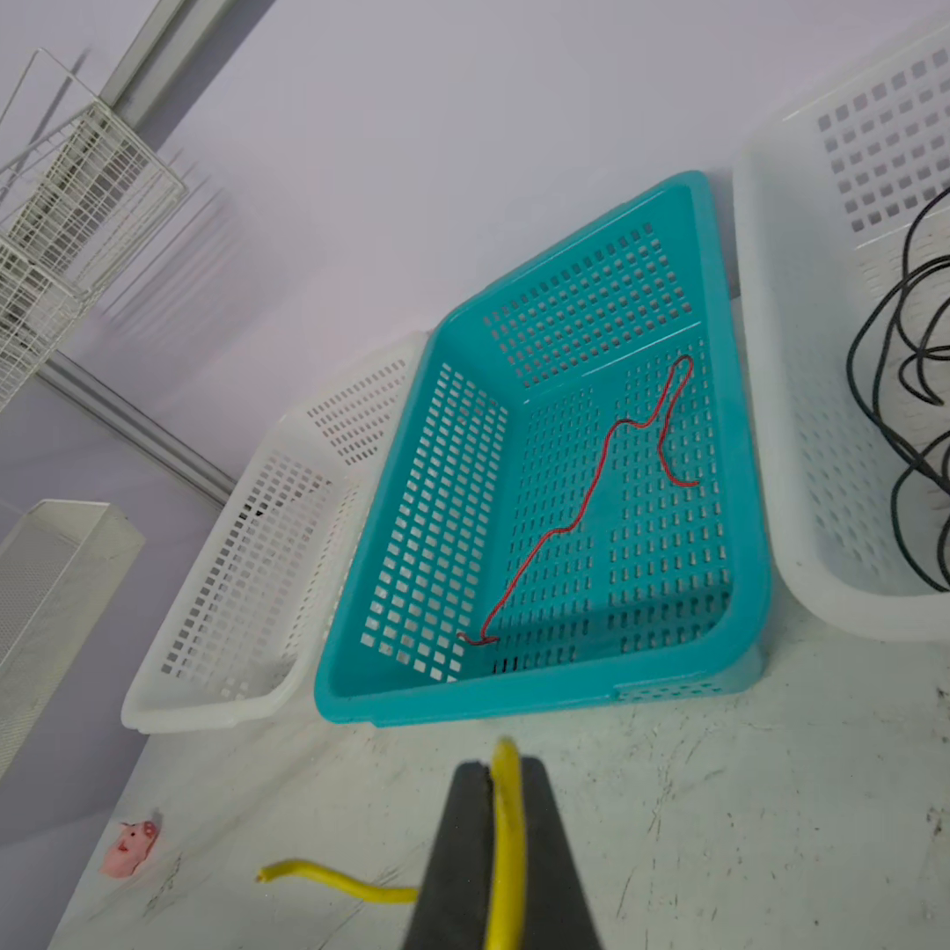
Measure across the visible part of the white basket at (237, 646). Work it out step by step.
Real size: about 35.3 cm
Edge pixels: (195, 729), (390, 346)
Size in the image = sqrt((390 - 195)^2 + (729 - 346)^2) = 430 px
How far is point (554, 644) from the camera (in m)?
0.387
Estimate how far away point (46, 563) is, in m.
0.659
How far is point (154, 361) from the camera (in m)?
0.720
